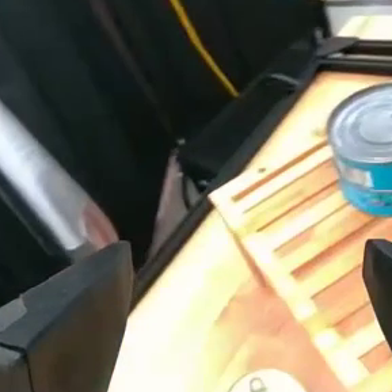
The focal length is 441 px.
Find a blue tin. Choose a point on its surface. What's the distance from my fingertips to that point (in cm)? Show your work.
Where the fingertips would meet: pixel (245, 266), depth ~ 11.0 cm
Blue tin: pixel (373, 149), depth ~ 29.5 cm
Ahead = object depth - fingertip depth = 29.5 - 11.0 = 18.5 cm
Right of the fingertips ~ 10.4 cm
Down from the fingertips ~ -4.6 cm
Straight-line distance = sqrt(ahead**2 + right**2 + down**2) = sqrt(18.5**2 + 10.4**2 + (-4.6)**2) = 21.7 cm
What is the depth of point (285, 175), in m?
0.423
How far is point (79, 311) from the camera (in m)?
0.075
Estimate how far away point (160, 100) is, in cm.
210.9
